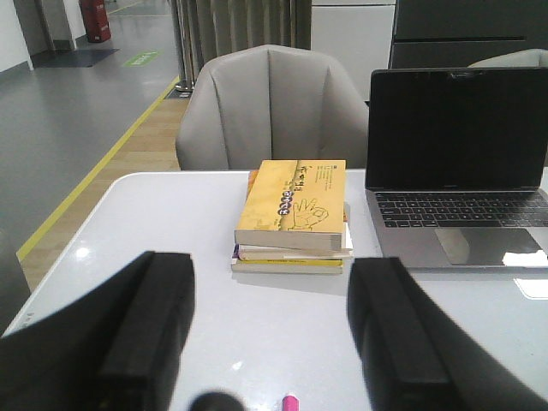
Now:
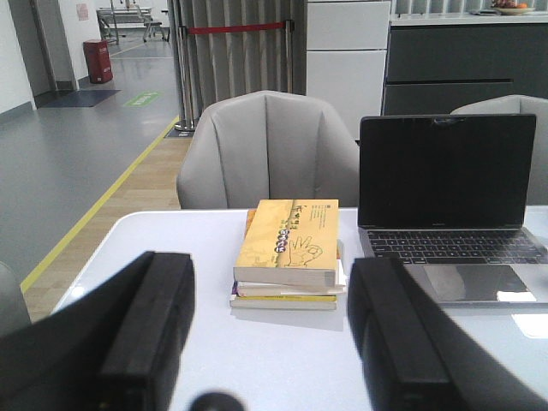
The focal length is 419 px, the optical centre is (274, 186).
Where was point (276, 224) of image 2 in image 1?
[280, 186]
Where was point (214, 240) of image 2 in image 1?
[215, 202]
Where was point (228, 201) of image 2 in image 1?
[229, 162]
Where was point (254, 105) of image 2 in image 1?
[256, 60]
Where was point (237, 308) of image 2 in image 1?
[239, 272]
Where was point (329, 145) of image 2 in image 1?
[335, 103]
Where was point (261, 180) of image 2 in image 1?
[264, 139]
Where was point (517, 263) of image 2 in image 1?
[534, 226]
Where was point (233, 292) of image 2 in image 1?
[234, 256]
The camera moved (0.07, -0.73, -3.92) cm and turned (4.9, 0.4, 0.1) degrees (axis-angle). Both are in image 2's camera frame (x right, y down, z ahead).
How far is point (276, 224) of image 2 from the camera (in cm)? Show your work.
Match in image 1: (280, 186)
Lens distortion: small
With the camera's turn undone = (280, 186) rotated by (-4.9, -0.4, -0.1) degrees = (277, 222)
Parallax in y = 222 - 224 = -2 px, too small to triangulate
Depth ~ 69.6 cm
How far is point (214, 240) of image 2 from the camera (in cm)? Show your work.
Match in image 1: (215, 202)
Lens distortion: small
With the camera's turn undone = (215, 202) rotated by (-4.9, -0.4, -0.1) degrees = (212, 238)
Parallax in x = 212 - 214 = -2 px, too small to triangulate
Depth ~ 77.6 cm
